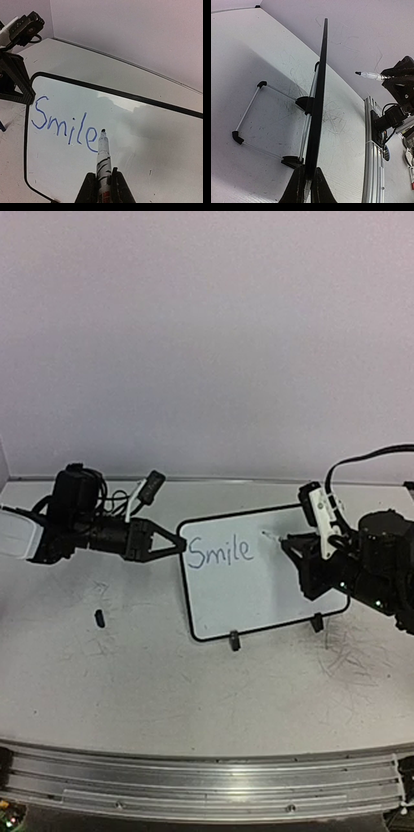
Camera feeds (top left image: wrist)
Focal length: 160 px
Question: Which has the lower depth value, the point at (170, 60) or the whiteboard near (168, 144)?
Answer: the whiteboard near (168, 144)

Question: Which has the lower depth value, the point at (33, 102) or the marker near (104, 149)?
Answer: the marker near (104, 149)

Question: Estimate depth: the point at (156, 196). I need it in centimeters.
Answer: 18.1 centimeters

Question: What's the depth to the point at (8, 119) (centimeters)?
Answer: 39.4 centimeters

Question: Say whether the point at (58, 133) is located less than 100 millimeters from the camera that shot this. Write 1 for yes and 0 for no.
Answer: 0

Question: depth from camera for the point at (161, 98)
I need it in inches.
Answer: 18.5 inches

